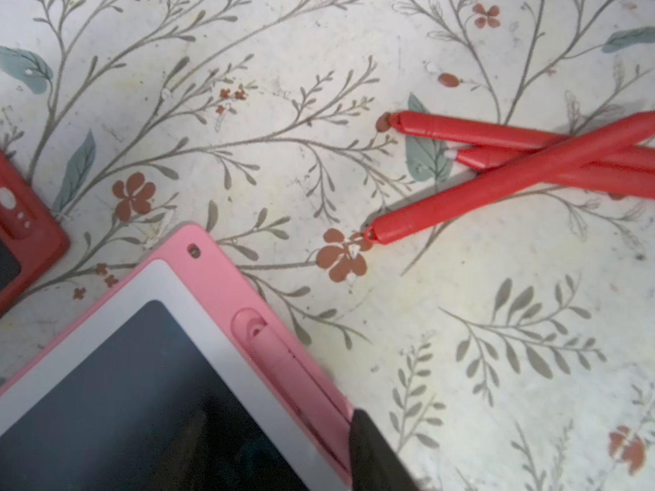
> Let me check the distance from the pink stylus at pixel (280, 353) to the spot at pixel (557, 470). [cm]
9.1
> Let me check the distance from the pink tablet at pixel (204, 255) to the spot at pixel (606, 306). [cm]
13.6
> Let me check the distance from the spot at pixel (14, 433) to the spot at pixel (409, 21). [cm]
18.9
